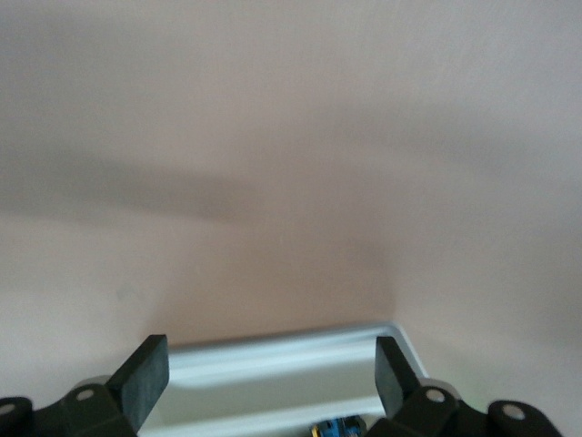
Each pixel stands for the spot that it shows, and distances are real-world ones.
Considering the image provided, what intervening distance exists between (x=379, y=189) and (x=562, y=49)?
16.5 centimetres

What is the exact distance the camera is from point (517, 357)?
42.5cm

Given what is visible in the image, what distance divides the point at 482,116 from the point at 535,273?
7.52 inches

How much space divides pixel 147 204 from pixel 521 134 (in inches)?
12.26

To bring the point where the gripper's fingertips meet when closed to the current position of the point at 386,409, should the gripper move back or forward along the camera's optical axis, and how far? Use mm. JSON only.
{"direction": "back", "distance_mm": 34}

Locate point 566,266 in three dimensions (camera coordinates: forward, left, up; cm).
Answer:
(36.1, -28.2, -4.5)

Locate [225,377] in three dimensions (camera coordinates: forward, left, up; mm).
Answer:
(356, 70, -157)

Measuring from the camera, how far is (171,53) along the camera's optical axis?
237 mm

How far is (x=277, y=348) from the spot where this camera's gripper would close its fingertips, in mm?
204

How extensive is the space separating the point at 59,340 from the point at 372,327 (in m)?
0.316

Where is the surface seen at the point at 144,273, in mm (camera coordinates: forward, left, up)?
(319, 136, -46)

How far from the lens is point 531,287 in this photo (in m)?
0.371

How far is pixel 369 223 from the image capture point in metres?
0.315

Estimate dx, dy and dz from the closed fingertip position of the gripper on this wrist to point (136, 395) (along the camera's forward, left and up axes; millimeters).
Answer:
(-42, 44, 2)

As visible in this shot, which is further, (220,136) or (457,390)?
(457,390)

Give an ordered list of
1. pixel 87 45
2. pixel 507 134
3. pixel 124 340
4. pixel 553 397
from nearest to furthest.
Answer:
pixel 87 45
pixel 507 134
pixel 124 340
pixel 553 397

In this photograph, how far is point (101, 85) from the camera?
243mm

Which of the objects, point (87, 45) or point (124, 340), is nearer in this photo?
point (87, 45)

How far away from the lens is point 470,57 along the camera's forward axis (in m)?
0.254

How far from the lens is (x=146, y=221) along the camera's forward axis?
0.295 m

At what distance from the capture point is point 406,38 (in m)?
0.245

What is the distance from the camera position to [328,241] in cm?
32.0

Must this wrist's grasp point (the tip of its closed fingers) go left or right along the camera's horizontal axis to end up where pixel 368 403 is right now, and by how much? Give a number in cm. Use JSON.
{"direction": "right", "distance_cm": 7.4}

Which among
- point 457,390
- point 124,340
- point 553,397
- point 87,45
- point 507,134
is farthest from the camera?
point 553,397

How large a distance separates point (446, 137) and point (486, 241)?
4.70 inches

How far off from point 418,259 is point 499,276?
0.095m

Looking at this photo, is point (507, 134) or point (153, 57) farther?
point (507, 134)
